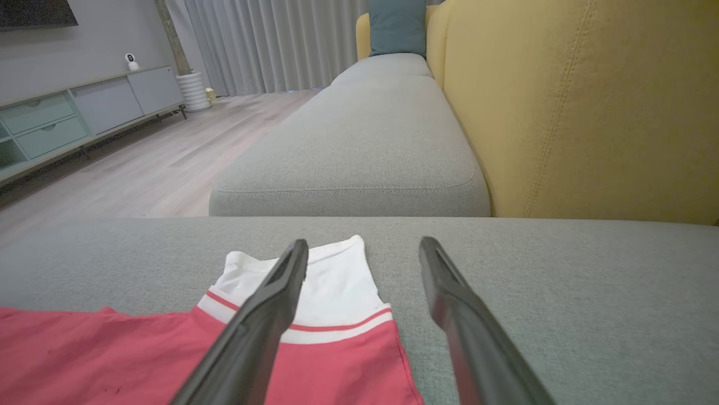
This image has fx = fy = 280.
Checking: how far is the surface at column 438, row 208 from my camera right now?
Approximately 47.6 cm.
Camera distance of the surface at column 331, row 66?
Roughly 323.4 cm.
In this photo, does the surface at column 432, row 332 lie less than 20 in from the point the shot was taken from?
yes
